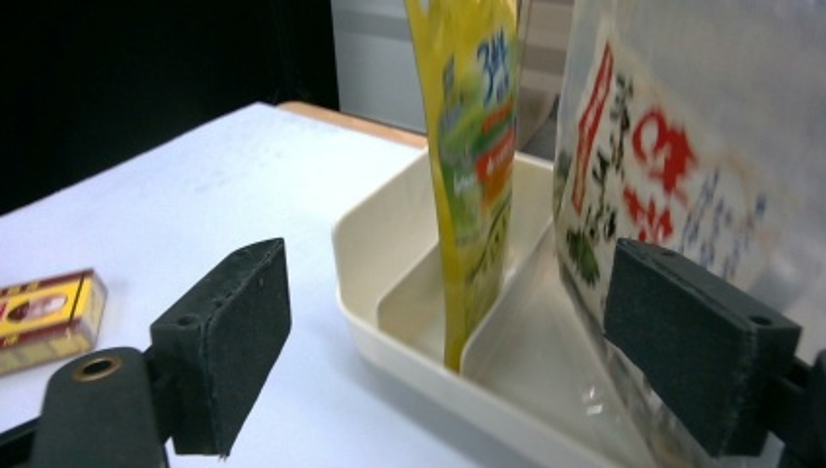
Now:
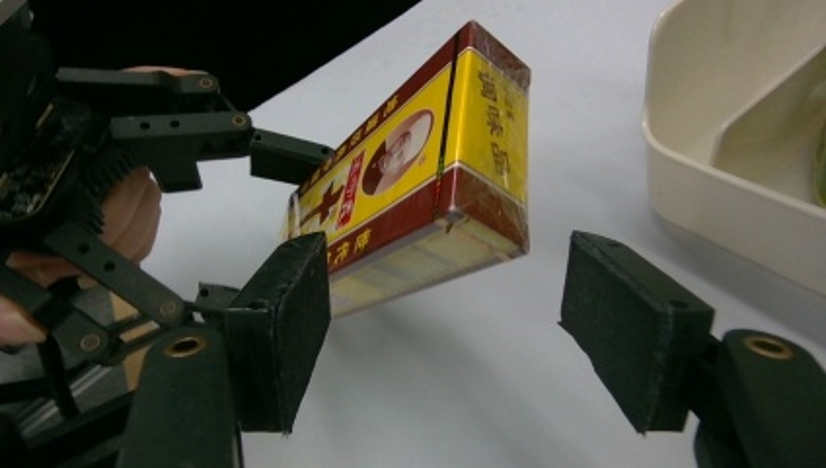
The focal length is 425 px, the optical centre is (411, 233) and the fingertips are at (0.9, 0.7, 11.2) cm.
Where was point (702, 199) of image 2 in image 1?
[377, 349]
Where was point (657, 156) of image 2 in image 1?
[345, 319]
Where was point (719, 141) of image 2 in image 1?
[378, 311]
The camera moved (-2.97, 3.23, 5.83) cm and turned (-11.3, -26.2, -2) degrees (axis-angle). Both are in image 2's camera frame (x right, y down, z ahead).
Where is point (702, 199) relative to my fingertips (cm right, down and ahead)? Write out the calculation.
Same point in image 1: (377, 349)
Lens distortion: small
Without the rotation = (377, 349) rotated by (11.3, 26.2, 2) degrees = (575, 268)
Parallax in x = 575 − 702 = -127 px
Pixels from centre = 575 − 411 = 164 px
Depth = (focal length × move right − pixels from centre × move ahead) ÷ parallax = (425 × (-2.97) − 164 × 5.83) ÷ (-127) = (-1262.25 − 956.12) ÷ (-127) = -2218.37 ÷ (-127) = 17.5 cm
Right of the camera = (x − centre x) × depth ÷ focal length = (702 − 411) × 17.5 ÷ 425 = 12.0 cm
Down from the camera = (y − centre y) × depth ÷ focal length = (199 − 233) × 17.5 ÷ 425 = -1.4 cm
From the fingertips = (right, down, depth) − fingertips = (12.0, -1.4, 17.5) − (0.9, 0.7, 11.2) = (11.1, -2.1, 6.3) cm
Between the fingers? no
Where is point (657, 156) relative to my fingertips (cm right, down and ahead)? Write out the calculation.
Same point in image 1: (345, 319)
Lens distortion: small
Without the rotation = (345, 319) rotated by (11.3, 26.2, 2) degrees = (542, 235)
Parallax in x = 542 − 657 = -115 px
Pixels from centre = 542 − 411 = 131 px
Depth = (focal length × move right − pixels from centre × move ahead) ÷ parallax = (425 × (-2.97) − 131 × 5.83) ÷ (-115) = (-1262.25 − 763.73) ÷ (-115) = -2025.98 ÷ (-115) = 17.6 cm
Right of the camera = (x − centre x) × depth ÷ focal length = (657 − 411) × 17.6 ÷ 425 = 10.2 cm
Down from the camera = (y − centre y) × depth ÷ focal length = (156 − 233) × 17.6 ÷ 425 = -3.2 cm
From the fingertips = (right, down, depth) − fingertips = (10.2, -3.2, 17.6) − (0.9, 0.7, 11.2) = (9.3, -3.9, 6.4) cm
Between the fingers? no
